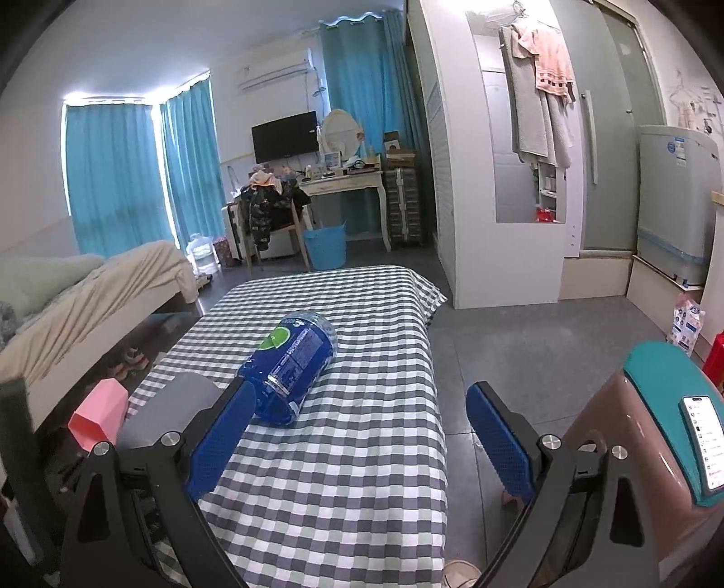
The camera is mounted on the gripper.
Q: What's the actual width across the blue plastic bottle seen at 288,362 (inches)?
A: About 2.3 inches
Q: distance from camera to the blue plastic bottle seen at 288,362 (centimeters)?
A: About 23.4 centimeters
